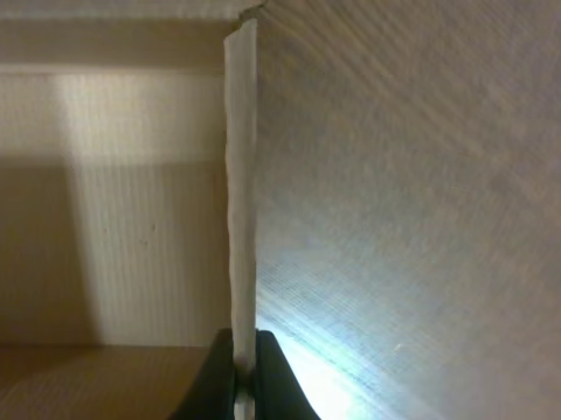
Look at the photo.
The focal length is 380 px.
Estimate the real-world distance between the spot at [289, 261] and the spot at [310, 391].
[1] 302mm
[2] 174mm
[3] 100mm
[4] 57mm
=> 3
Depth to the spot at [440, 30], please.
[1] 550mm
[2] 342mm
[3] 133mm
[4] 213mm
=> 4
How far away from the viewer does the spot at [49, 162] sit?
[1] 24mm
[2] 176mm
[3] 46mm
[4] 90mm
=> 2
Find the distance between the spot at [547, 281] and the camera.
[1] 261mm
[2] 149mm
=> 1
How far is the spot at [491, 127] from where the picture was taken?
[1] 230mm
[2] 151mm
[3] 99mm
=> 1
